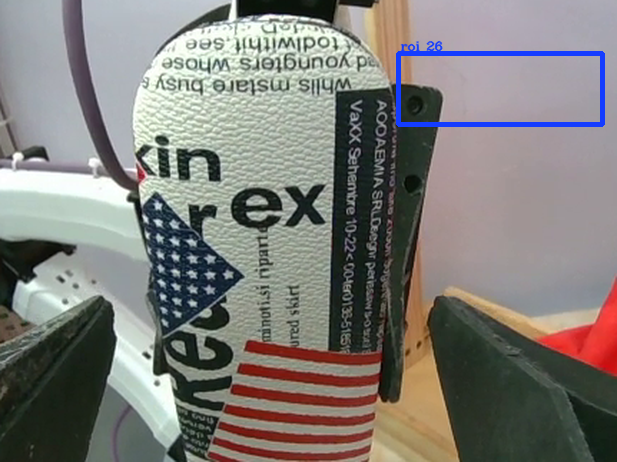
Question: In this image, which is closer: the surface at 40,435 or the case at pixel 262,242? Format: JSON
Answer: {"result": "surface at 40,435"}

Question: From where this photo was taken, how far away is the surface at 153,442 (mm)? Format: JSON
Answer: {"result_mm": 654}

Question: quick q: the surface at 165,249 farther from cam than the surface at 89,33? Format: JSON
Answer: {"result": false}

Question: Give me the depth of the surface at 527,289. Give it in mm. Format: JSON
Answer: {"result_mm": 818}

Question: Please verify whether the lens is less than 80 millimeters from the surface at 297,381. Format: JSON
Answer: {"result": false}

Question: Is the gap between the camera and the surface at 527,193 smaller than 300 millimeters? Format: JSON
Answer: {"result": false}

